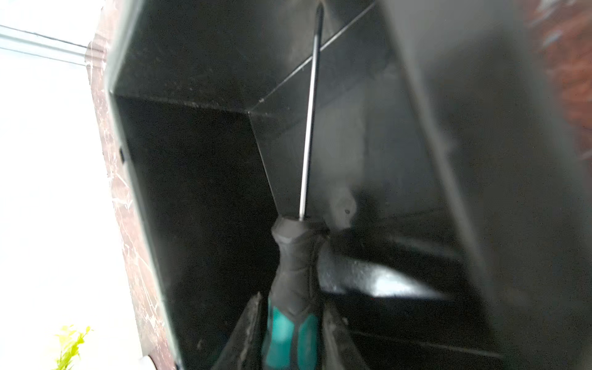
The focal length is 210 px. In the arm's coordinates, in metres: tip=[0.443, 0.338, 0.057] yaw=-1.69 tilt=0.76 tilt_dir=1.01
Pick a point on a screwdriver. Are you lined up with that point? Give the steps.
Screwdriver: at (288, 350)
Going straight down, the gripper lands at: (330, 266)
Gap right in the image ≈ 0.017 m, ignoring height (the point only appears left of the landing spot because of the viewpoint)
Gap up in the image ≈ 0.004 m
Image right, in the arm's axes = (cos(yaw), sin(yaw)) = (cos(-1.69), sin(-1.69)) = (-0.119, -0.993)
Image up, in the arm's axes = (-sin(yaw), cos(yaw)) = (0.993, -0.119)
Move = gap right * image right + gap up * image up = 0.017 * (-0.119, -0.993) + 0.004 * (0.993, -0.119) = (0.002, -0.017) m
Target = tip + move = (0.443, 0.338) + (0.002, -0.017) = (0.445, 0.321) m
Distance to move = sqrt(0.002^2 + (-0.017)^2) = 0.017 m
Lined up (within 0.02 m)? 0.017 < 0.02, so yes
